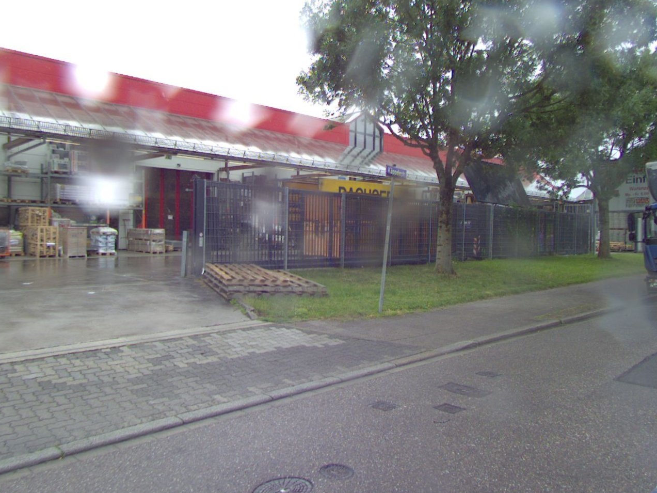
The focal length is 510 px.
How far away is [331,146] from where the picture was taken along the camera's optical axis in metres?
37.8

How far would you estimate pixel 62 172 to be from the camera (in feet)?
72.3

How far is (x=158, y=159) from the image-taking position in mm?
27154

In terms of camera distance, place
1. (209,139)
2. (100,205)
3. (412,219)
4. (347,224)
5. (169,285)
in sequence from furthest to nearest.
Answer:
(209,139), (100,205), (412,219), (347,224), (169,285)

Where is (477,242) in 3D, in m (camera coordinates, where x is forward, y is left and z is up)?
(24.63, -6.72, 0.18)

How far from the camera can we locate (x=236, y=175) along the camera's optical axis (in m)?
31.1

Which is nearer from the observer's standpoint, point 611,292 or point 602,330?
point 602,330

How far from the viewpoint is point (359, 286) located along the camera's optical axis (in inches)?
500

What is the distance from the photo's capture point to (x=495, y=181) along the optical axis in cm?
2689

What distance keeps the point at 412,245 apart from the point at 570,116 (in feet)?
24.1

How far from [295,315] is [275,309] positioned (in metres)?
0.43

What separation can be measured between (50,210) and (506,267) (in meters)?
20.1

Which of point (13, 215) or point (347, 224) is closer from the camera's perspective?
point (347, 224)

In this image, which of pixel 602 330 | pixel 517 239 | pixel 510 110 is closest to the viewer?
pixel 602 330

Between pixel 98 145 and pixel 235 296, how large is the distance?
17334 millimetres

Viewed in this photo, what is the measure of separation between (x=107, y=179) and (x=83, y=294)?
51.6 feet

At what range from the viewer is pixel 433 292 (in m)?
12.3

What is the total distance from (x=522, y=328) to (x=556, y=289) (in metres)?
7.06

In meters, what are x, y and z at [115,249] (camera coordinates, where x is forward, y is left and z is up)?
(26.10, 11.33, -0.17)

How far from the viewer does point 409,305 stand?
1044 centimetres

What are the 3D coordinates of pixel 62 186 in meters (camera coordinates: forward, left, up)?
(22.04, 12.13, 2.63)

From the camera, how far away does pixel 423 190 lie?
46377mm

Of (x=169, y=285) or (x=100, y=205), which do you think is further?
(x=100, y=205)
